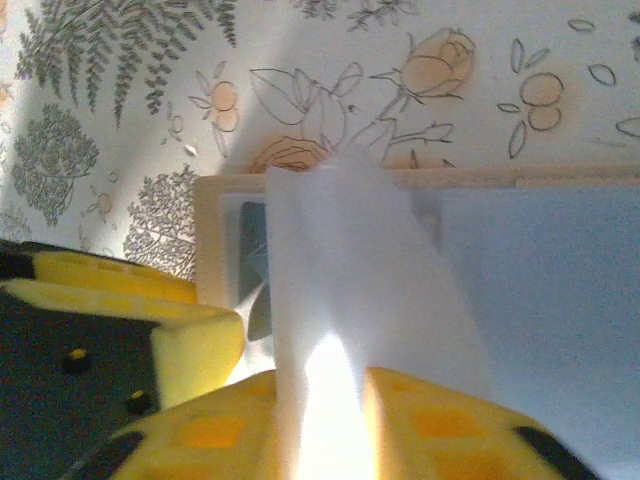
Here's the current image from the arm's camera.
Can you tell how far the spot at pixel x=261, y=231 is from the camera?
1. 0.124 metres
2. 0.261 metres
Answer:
1
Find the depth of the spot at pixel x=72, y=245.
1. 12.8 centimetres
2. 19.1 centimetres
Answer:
2
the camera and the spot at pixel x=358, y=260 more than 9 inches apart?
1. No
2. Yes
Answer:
1
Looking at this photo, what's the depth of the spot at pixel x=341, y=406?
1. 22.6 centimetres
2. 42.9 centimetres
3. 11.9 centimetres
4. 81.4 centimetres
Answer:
3
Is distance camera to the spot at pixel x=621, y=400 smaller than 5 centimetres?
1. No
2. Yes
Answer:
1
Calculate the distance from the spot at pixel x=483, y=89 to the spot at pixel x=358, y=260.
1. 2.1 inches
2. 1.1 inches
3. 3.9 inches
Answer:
1
